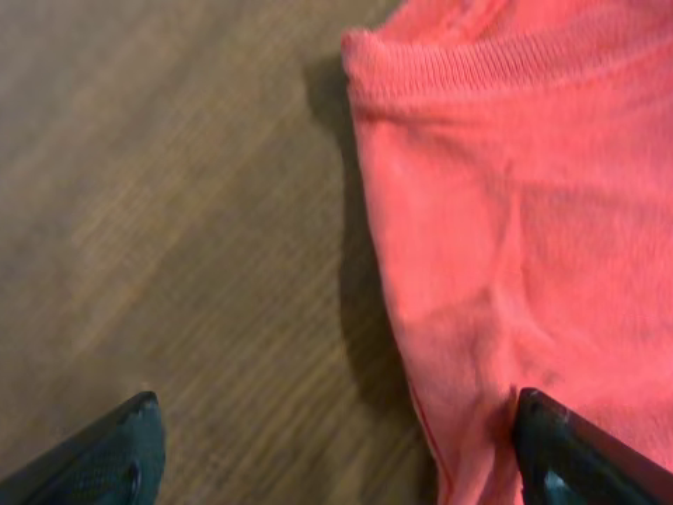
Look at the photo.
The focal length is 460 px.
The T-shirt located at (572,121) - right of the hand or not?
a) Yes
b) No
a
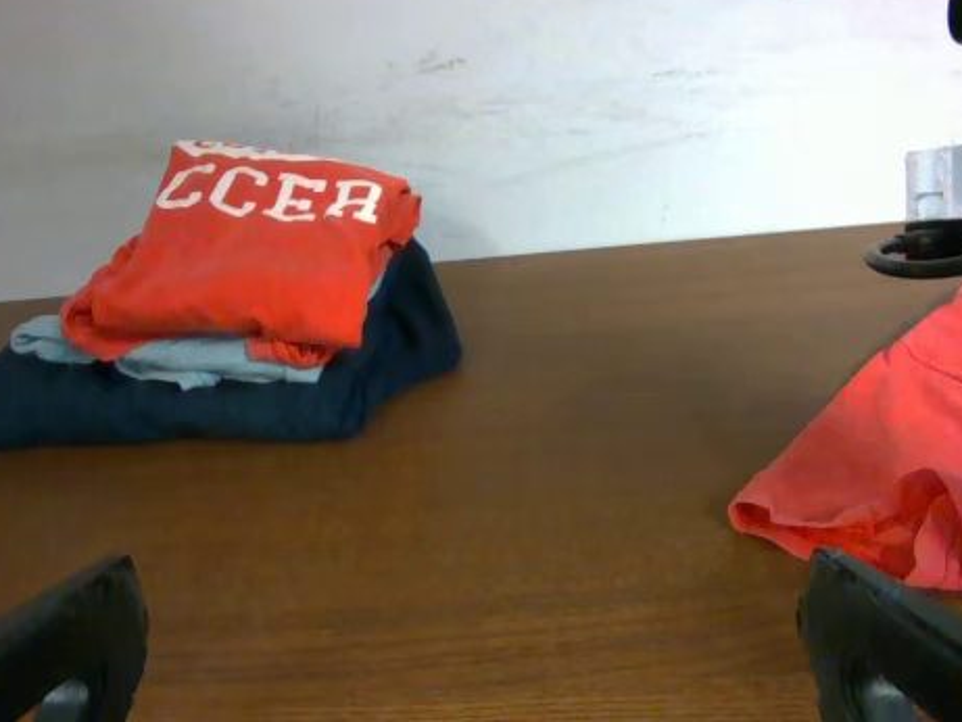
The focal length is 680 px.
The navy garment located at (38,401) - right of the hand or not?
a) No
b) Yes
a
